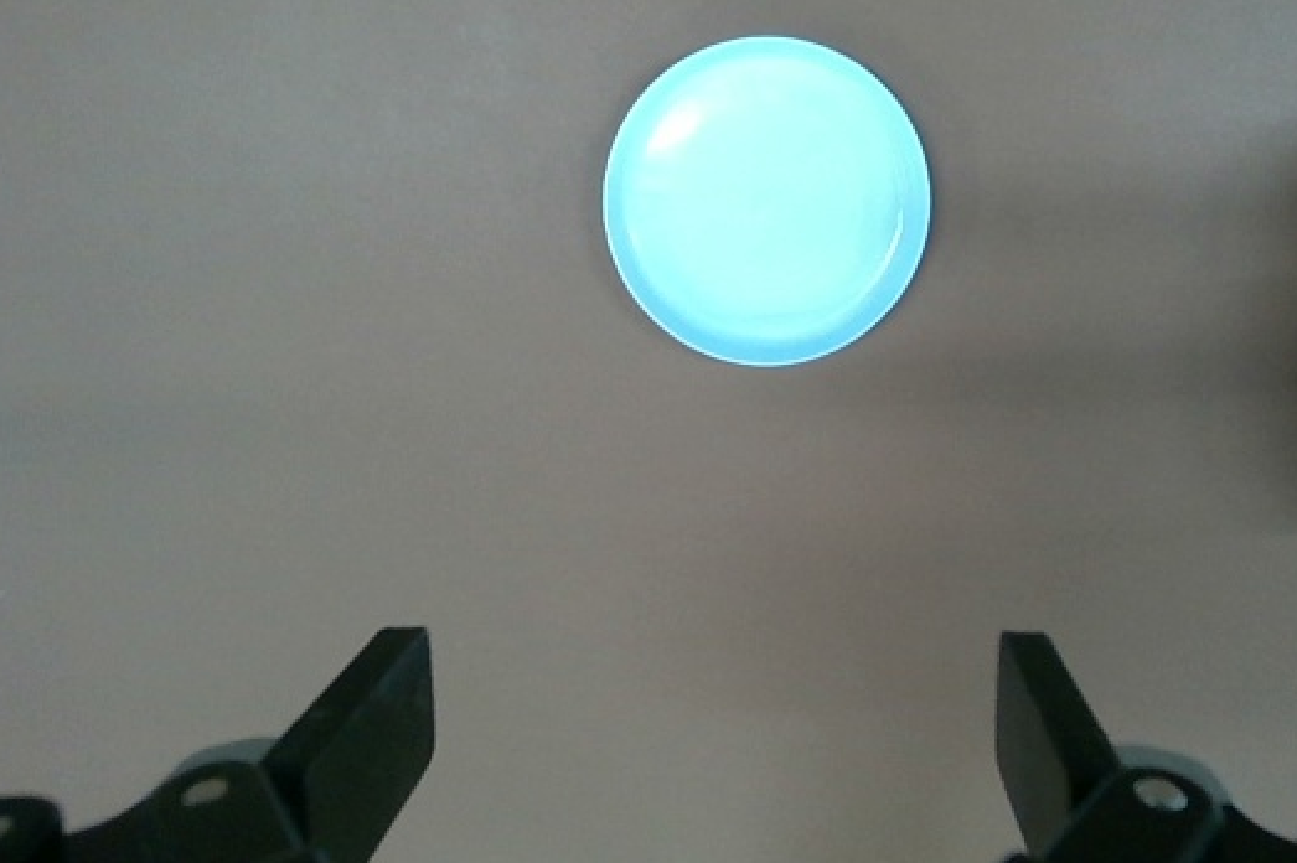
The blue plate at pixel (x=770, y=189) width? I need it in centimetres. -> It's about 18.7 centimetres across.
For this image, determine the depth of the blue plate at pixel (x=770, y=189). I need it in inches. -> Looks like 21.9 inches.
